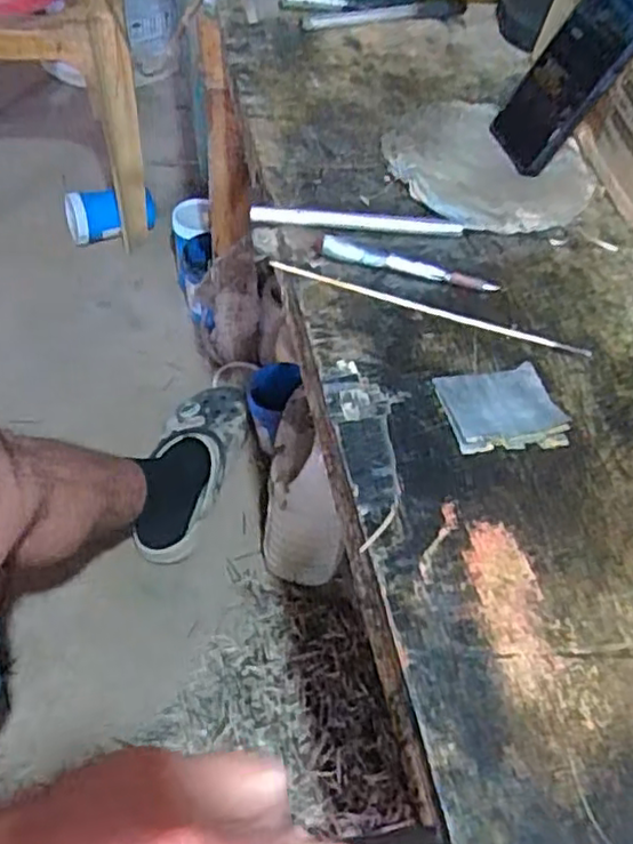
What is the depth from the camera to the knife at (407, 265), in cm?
53.4
